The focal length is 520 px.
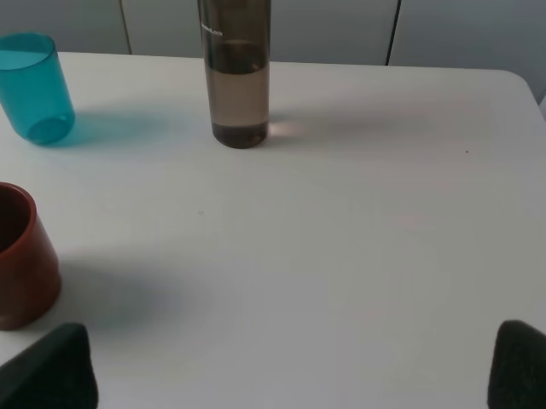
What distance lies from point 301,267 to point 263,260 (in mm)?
33

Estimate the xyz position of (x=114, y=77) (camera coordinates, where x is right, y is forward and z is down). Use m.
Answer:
(-0.191, 0.625, -0.154)

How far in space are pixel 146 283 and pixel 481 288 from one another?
0.906 feet

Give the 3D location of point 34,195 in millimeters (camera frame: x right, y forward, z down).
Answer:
(-225, 491, -10)

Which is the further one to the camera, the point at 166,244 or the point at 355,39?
the point at 355,39

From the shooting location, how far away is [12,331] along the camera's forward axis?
39.4 centimetres

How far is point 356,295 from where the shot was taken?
1.392ft

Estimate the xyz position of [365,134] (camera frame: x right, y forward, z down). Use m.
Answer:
(0.099, 0.570, -0.079)

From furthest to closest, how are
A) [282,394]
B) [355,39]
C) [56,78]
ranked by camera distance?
[355,39]
[56,78]
[282,394]

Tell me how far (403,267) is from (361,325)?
72 mm

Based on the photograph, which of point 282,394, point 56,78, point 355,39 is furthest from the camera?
point 355,39

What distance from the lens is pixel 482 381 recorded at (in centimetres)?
37.6

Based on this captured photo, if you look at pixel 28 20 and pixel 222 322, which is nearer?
pixel 222 322

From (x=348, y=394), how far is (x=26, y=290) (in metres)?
0.24

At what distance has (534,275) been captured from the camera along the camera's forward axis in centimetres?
44.6

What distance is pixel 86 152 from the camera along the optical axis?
0.54m

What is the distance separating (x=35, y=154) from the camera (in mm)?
529

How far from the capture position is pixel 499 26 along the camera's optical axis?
0.72 meters

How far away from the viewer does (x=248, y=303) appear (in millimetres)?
415

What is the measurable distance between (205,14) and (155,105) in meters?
0.18

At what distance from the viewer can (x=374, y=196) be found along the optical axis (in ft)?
1.65

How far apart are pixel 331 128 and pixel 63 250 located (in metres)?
0.30

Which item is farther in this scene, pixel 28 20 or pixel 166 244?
pixel 28 20
